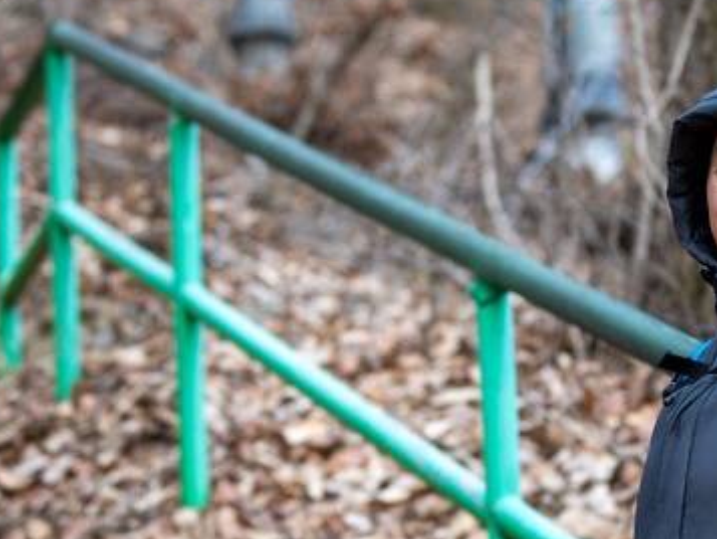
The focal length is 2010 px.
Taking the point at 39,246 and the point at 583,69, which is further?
the point at 583,69

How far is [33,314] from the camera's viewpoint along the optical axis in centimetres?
732

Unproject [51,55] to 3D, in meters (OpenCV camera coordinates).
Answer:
(-0.98, -0.68, 6.53)

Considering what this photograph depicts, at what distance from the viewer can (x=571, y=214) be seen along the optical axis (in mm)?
6728

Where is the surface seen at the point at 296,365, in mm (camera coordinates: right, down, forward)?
(-144, 222, 4688)

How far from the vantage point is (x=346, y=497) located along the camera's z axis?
549 cm

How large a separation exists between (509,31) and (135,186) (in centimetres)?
290

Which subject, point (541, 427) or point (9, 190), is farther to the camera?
point (9, 190)

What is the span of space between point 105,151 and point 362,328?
2920mm

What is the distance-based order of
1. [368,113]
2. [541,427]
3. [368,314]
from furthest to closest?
[368,113] → [368,314] → [541,427]

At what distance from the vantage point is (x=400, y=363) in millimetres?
6233

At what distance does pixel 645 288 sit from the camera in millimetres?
5957

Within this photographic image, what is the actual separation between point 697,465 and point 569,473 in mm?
3278

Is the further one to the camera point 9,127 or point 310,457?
point 9,127

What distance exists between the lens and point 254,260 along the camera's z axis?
759cm

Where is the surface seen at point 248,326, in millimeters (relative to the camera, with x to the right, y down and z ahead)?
(-272, 142, 4985)

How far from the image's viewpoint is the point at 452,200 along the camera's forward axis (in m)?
7.40

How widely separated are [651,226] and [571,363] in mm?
499

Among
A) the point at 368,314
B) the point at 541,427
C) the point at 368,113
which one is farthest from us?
the point at 368,113

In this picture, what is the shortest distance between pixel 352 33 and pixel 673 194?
6829 mm

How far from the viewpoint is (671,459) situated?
2.24 m

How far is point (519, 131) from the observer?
31.1 feet

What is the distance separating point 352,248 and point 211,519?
2577 millimetres
